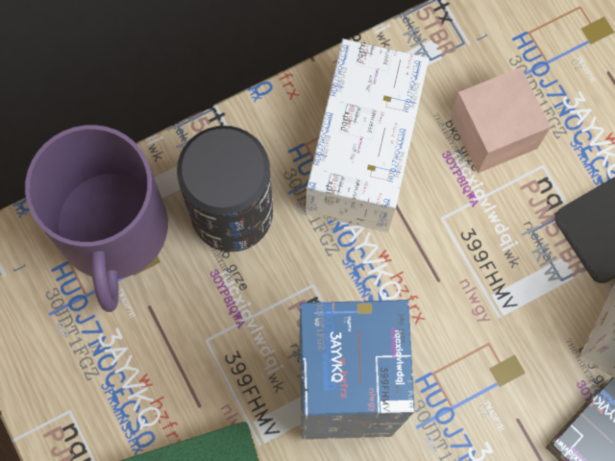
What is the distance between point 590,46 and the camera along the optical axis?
39.38 inches

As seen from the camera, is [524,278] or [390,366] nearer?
[390,366]

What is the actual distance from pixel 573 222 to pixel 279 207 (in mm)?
235

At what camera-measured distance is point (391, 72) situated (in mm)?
912

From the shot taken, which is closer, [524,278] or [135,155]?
[135,155]

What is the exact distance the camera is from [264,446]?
916 millimetres

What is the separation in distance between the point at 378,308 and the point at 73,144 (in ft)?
0.907

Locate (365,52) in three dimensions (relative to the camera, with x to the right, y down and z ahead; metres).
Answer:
(0.044, -0.136, 0.916)

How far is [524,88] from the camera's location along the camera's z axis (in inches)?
36.73

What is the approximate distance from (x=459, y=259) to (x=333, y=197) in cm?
12.6

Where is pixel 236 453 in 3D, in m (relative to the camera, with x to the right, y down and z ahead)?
(-0.052, 0.164, 0.878)

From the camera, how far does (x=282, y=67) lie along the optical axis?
171.6cm

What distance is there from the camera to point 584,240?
950mm

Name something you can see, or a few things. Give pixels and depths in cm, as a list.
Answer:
- box [365,135]: 89.9 cm
- can [227,187]: 84.0 cm

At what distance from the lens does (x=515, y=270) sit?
95.2 centimetres

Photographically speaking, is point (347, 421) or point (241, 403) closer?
point (347, 421)

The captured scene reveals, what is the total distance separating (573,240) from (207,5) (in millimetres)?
628

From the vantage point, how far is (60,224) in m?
0.954
